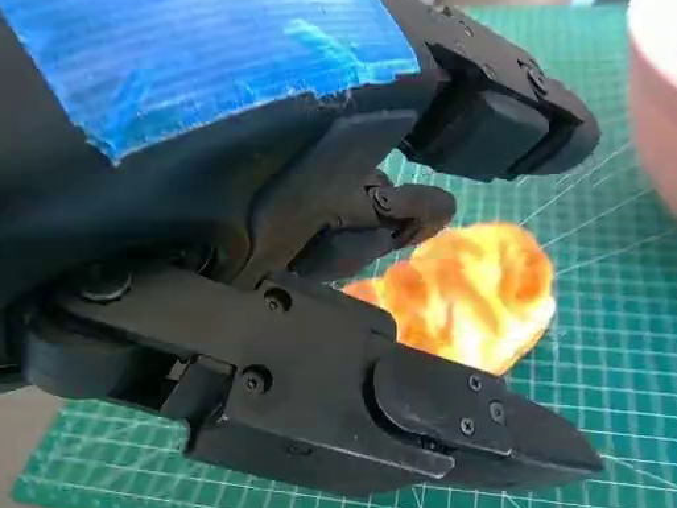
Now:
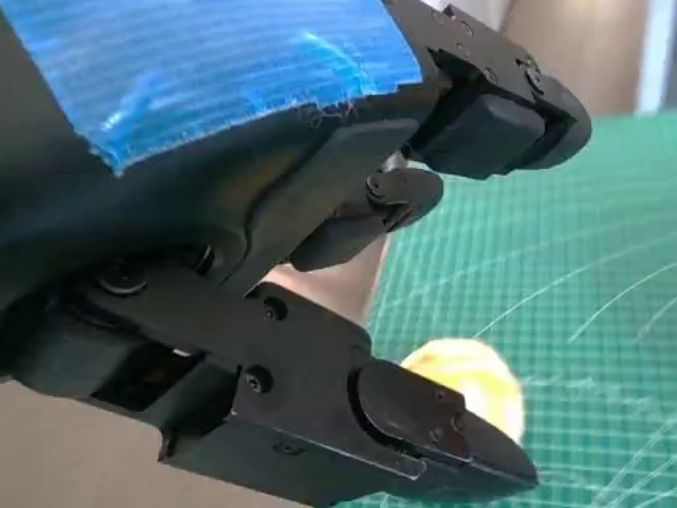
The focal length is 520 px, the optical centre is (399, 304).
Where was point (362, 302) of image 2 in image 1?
hidden
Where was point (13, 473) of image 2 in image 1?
out of view
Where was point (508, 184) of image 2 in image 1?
hidden
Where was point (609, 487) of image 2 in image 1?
hidden
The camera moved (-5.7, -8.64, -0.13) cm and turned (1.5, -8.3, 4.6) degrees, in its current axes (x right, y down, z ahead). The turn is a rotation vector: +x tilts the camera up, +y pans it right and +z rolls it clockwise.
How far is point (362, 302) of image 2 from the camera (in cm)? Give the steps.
Match in image 1: hidden, so can't triangulate
Depth by eye ≈ 36.7 cm
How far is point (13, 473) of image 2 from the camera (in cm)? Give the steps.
Match in image 1: out of view, so can't triangulate
Depth by eye ≈ 35.4 cm
